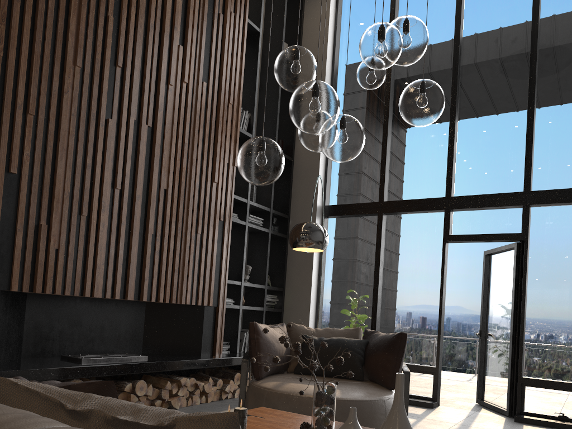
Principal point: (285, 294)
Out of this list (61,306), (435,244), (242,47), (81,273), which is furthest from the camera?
(435,244)

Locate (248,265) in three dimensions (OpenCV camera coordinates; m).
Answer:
(-0.50, -0.39, 6.61)

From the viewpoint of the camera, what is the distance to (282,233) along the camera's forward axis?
6.89 meters

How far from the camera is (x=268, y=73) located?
262 inches

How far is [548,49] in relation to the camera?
551 cm

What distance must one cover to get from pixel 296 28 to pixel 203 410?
5535mm

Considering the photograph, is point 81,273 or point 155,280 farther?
point 155,280

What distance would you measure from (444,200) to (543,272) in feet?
4.56

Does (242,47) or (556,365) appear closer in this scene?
(556,365)

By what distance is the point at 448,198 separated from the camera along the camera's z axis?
589 cm

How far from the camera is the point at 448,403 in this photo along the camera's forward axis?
20.1 ft

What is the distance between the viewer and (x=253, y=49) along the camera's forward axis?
618 centimetres

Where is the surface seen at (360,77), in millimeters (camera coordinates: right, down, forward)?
(413, -1210, 2729)

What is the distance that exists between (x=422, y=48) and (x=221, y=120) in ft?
11.0

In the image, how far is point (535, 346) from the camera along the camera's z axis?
17.6 ft

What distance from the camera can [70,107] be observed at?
3.84 metres

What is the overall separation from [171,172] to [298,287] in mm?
2608

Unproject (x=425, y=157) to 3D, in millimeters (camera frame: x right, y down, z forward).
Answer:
(1762, -1724, 6183)

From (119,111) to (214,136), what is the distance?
49.3 inches

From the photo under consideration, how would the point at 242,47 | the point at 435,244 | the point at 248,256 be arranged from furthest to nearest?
1. the point at 248,256
2. the point at 435,244
3. the point at 242,47

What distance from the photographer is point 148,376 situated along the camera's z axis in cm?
471

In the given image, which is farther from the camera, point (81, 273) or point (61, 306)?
point (61, 306)

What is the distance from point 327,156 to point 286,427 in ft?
4.80
